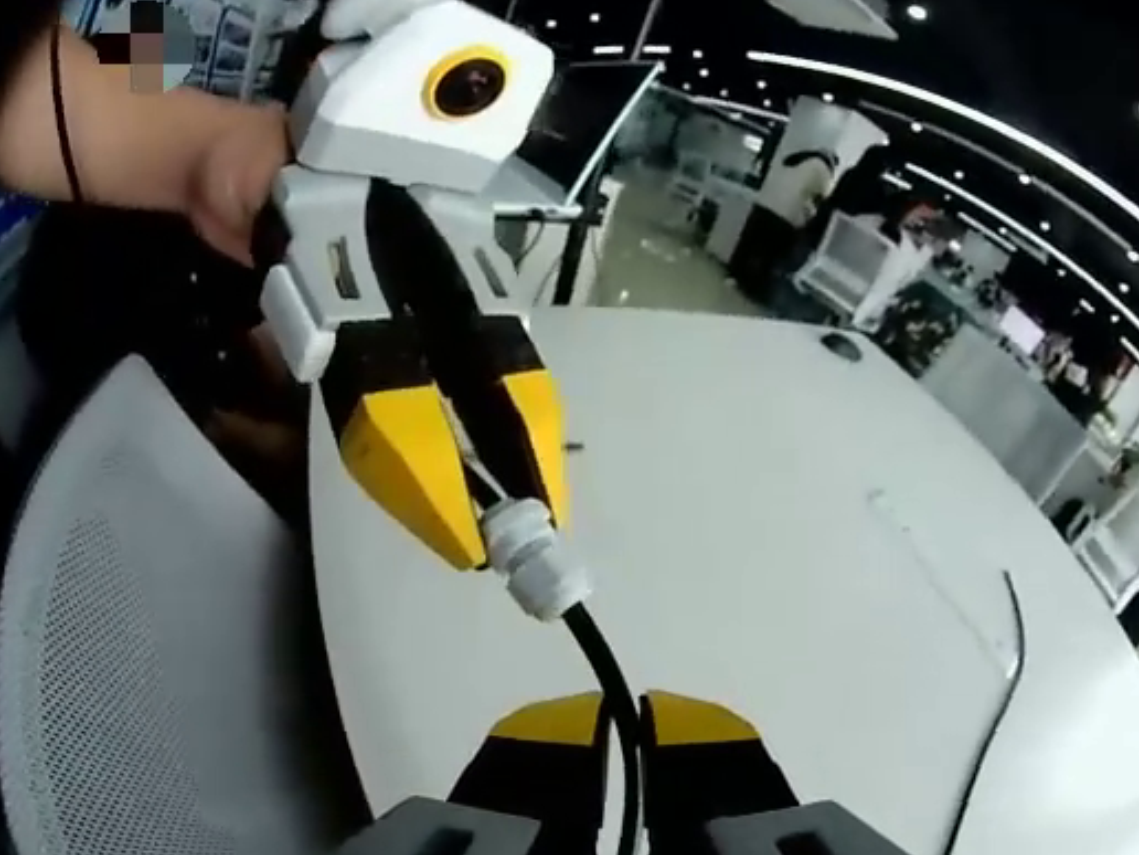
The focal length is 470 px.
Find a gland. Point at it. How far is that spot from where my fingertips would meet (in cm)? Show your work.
Where the fingertips would meet: at (622, 681), depth ~ 12.5 cm
Gland: at (539, 560), depth ~ 11.1 cm
Ahead = object depth - fingertip depth = 11.1 - 12.5 = -1.4 cm
Right of the fingertips ~ -2.1 cm
Down from the fingertips ~ -3.9 cm
Distance = sqrt(ahead**2 + right**2 + down**2) = sqrt((-1.4)**2 + (-2.1)**2 + (-3.9)**2) = 4.6 cm
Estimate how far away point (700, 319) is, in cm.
77.7
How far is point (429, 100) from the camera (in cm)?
9.9
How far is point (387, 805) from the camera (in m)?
0.19
